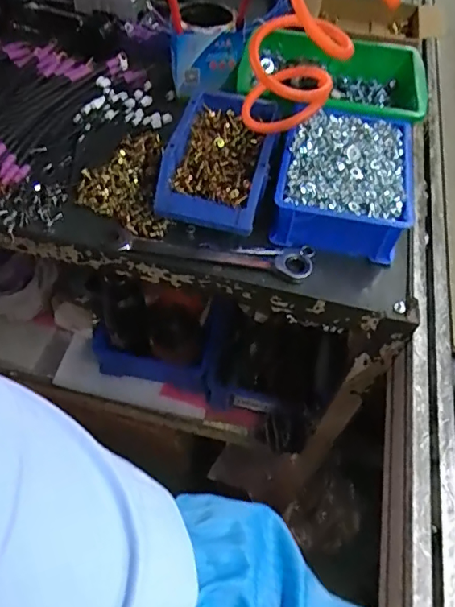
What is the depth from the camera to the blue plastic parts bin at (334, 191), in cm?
62.4
